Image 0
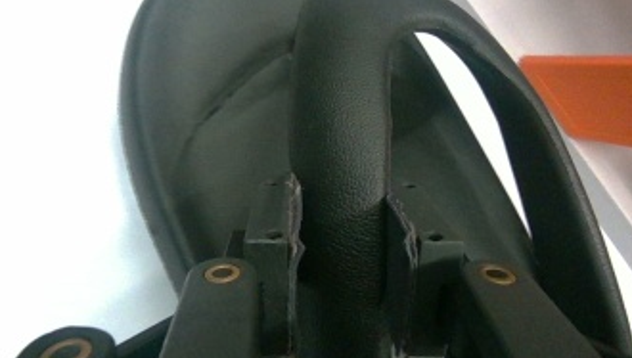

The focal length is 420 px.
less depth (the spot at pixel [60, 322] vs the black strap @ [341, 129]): the black strap @ [341, 129]
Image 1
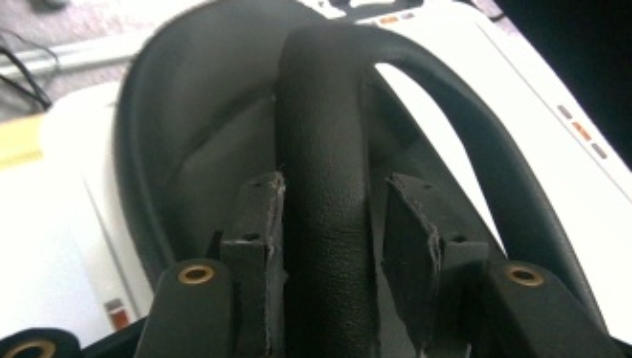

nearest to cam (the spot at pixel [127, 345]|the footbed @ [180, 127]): the spot at pixel [127, 345]
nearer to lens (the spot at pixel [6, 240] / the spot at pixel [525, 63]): the spot at pixel [6, 240]
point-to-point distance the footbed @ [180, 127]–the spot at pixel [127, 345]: 8.3cm
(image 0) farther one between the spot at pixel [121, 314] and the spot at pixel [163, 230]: the spot at pixel [121, 314]
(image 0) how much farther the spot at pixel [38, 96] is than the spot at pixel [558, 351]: 9.6cm
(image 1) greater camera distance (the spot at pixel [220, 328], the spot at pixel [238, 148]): the spot at pixel [238, 148]
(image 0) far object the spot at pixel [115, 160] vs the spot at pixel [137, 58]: the spot at pixel [115, 160]
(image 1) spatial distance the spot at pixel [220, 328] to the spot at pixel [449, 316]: 4.4cm
